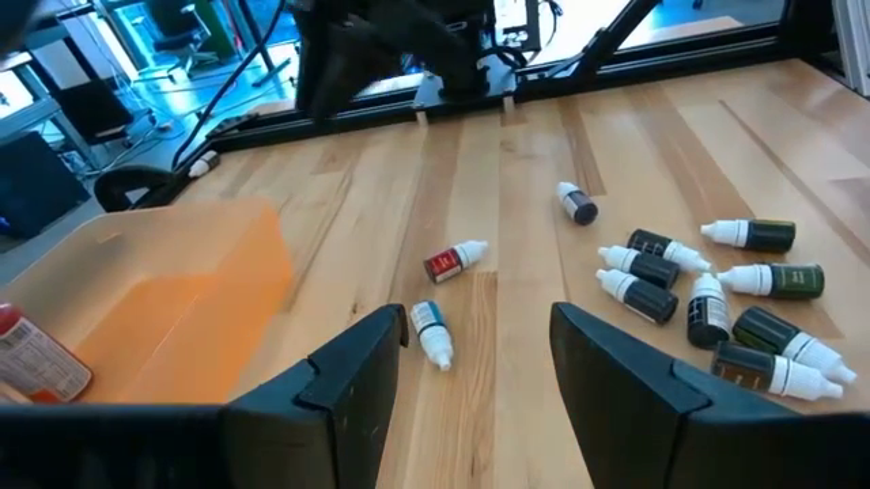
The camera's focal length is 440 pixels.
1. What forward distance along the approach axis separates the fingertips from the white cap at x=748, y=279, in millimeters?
128
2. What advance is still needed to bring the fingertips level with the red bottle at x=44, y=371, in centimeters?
14.3
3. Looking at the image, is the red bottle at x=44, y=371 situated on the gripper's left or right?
left
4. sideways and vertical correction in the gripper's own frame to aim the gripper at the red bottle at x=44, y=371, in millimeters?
left: 269, down: 118
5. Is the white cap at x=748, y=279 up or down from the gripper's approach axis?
down
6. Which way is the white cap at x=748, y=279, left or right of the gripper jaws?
right
